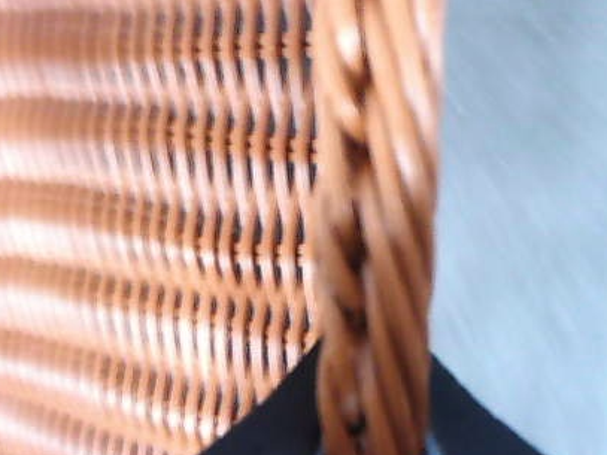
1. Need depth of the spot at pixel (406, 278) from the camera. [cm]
8.0 cm.
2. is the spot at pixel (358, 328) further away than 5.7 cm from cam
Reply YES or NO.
YES.
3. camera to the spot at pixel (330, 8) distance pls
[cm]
7.9 cm.
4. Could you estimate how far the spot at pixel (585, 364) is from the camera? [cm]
17.1 cm.
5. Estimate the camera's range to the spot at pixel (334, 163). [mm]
82 mm.
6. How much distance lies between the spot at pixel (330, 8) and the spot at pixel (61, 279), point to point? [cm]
14.6 cm.
